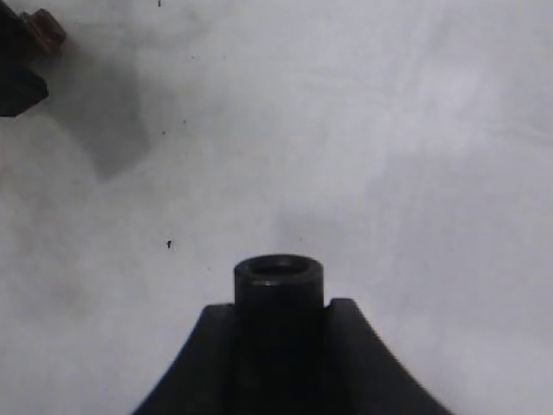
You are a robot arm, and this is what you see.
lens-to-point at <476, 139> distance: 0.218 m
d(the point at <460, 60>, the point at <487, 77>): 0.012 m
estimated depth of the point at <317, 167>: 0.219 m
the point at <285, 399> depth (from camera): 0.108 m
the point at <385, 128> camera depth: 0.219 m
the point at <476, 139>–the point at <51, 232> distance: 0.165 m
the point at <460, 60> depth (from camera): 0.220 m
